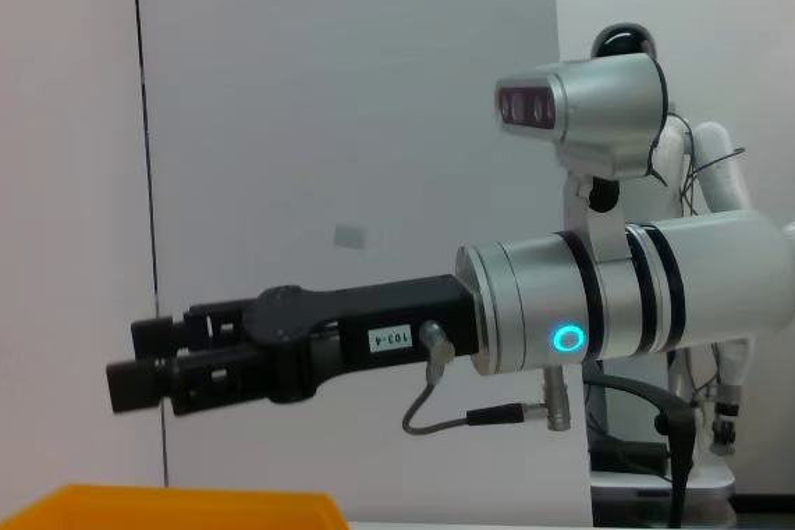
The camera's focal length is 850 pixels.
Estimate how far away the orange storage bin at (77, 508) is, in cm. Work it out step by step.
True size ≈ 18.9 cm
Edge pixels: (28, 507), (336, 507)
Size in pixels = 336 - 28 = 308 px
Depth = focal length · true size / size in pixels = 850 · 18.9 / 308 = 52.2 cm
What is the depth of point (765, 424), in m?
2.54
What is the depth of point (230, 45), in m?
0.79
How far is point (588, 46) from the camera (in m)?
2.43
